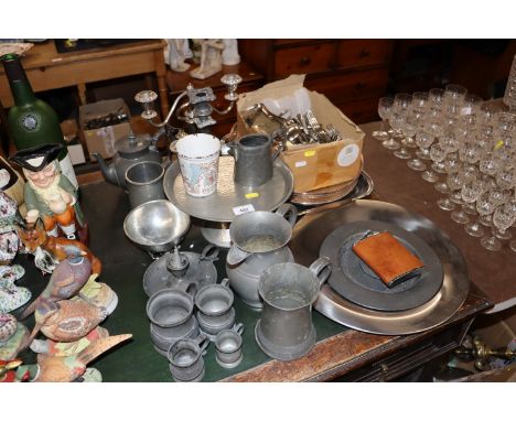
- Going by depth from the camera, is the porcelain figurine seen at (68,364) the nearer one relative to the cardboard box seen at (312,155)? Answer yes or no.
= Yes
- Going by depth from the camera, is pixel (187,197) the nearer one relative to the pewter mug with handle seen at (289,308)? Answer yes or no.
= No
- Going by depth from the camera, is the round metal tray seen at (382,319) the nearer one relative to pixel (449,207)? Answer yes or no.
= Yes
